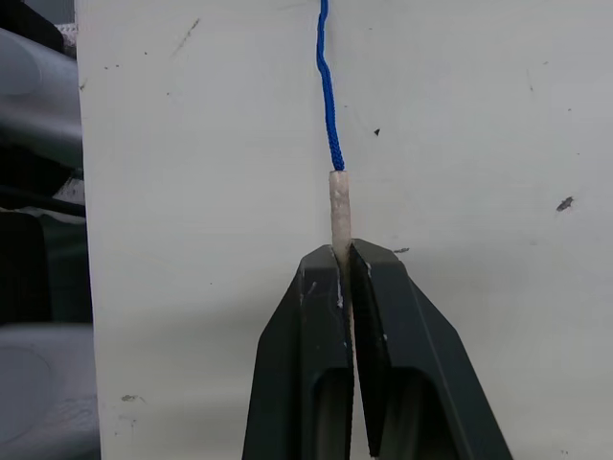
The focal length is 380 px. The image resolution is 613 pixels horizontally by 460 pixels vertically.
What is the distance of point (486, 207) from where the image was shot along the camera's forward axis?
0.417 feet

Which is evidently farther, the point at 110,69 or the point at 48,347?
the point at 48,347

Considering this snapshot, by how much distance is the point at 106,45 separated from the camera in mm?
143

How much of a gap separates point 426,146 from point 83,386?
0.267 meters

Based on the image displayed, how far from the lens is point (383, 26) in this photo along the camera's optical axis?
0.143 meters

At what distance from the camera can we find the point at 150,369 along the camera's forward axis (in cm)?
11.5

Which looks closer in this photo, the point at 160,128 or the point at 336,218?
the point at 336,218

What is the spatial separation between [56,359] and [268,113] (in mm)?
232

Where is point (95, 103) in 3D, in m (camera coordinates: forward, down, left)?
(0.137, -0.045, 0.078)

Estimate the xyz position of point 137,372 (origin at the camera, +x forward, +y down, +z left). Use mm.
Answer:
(115, 45, 52)

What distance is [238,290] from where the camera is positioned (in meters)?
0.120

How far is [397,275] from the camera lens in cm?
7.4

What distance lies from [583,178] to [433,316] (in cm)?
10.2

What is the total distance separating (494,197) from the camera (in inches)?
5.04

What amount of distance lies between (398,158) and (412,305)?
74 mm

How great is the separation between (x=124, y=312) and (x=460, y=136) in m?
0.129

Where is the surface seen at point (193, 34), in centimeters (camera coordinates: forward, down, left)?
(14.4, -7.4, 4.4)

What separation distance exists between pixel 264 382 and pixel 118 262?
8.3cm

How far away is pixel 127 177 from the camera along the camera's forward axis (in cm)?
13.0

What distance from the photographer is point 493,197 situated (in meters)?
0.128

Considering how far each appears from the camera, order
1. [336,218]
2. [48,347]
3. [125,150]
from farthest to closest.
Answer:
[48,347] → [125,150] → [336,218]

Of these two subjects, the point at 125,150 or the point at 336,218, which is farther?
the point at 125,150

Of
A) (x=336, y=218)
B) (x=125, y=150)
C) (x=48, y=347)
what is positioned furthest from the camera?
(x=48, y=347)
